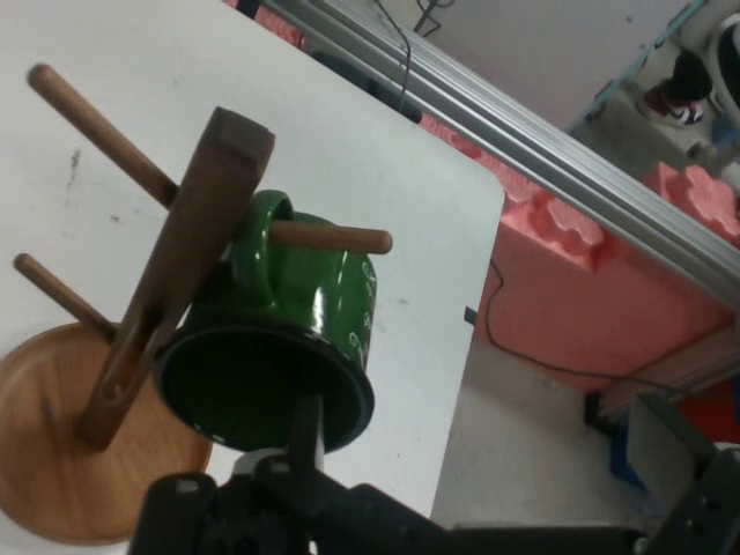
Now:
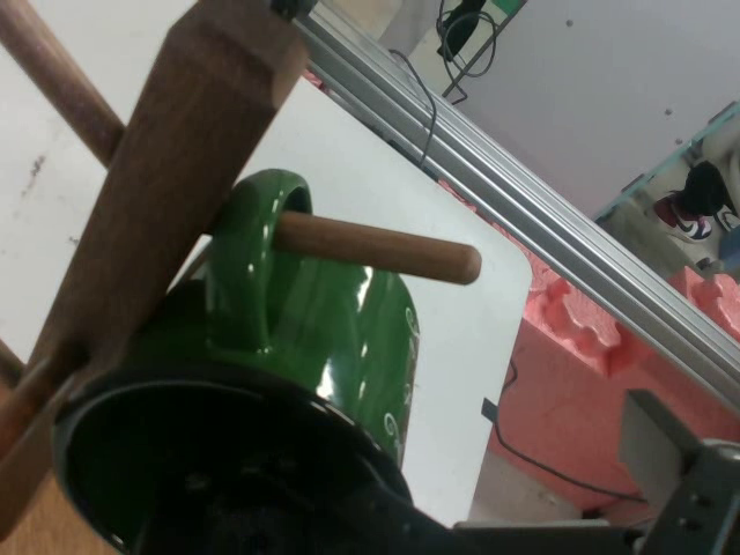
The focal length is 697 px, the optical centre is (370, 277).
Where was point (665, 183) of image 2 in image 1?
[655, 71]
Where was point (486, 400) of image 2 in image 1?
[467, 308]
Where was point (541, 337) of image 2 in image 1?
[530, 242]
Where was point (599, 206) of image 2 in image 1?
[574, 115]
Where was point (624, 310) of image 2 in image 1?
[601, 212]
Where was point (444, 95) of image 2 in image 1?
[417, 28]
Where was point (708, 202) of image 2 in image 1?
[697, 87]
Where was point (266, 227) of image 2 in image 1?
[264, 231]
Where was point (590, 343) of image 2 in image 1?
[575, 244]
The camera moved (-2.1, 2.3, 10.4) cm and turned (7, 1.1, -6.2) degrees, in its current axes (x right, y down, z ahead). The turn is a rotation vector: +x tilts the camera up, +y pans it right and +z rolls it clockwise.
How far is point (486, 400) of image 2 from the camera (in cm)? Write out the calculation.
Match in image 1: (467, 308)
Lens distortion: small
Corrected for the turn = (467, 308) rotated by (-7, -1.1, 6.2) degrees = (446, 404)
Shift in x = 446 − 486 = -40 px
Pixels from centre = 446 − 370 = 76 px
Depth = (focal length × move right − pixels from centre × move ahead) ÷ shift = (697 × (-2.1) − 76 × 10.4) ÷ (-40) = (-1463.7 − 790.4) ÷ (-40) = -2254.1 ÷ (-40) = 56.4 cm
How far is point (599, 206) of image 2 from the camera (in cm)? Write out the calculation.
Match in image 1: (574, 115)
Lens distortion: small
Corrected for the turn = (574, 115) rotated by (-7, -1.1, 6.2) degrees = (567, 225)
Shift in x = 567 − 599 = -32 px
Pixels from centre = 567 − 370 = 197 px
Depth = (focal length × move right − pixels from centre × move ahead) ÷ shift = (697 × (-2.1) − 197 × 10.4) ÷ (-32) = (-1463.7 − 2048.8) ÷ (-32) = -3512.5 ÷ (-32) = 109.8 cm
